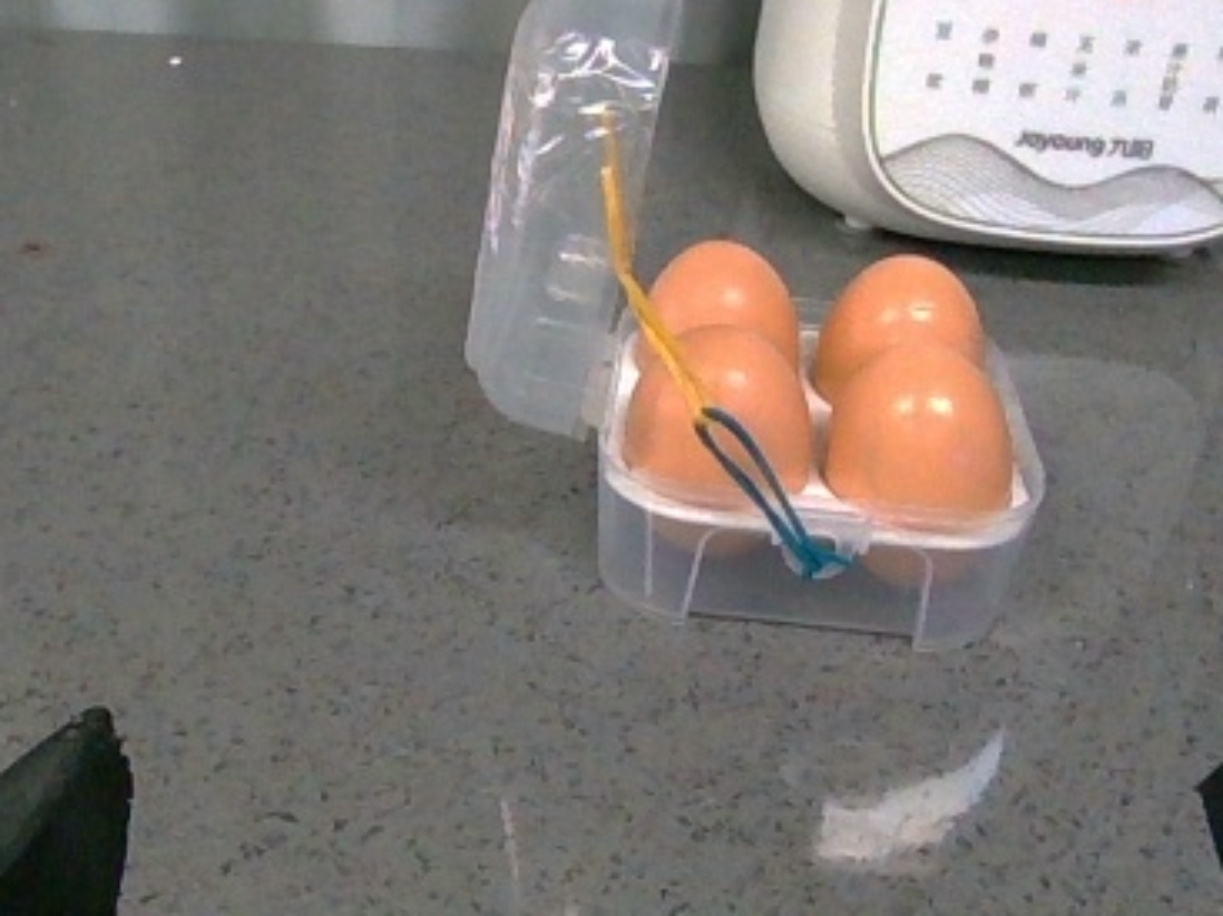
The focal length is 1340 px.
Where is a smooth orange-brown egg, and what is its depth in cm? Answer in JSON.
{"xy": [903, 295], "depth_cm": 33.0}
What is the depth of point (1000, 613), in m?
0.320
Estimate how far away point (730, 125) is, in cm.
63.9
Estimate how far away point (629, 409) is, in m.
0.303
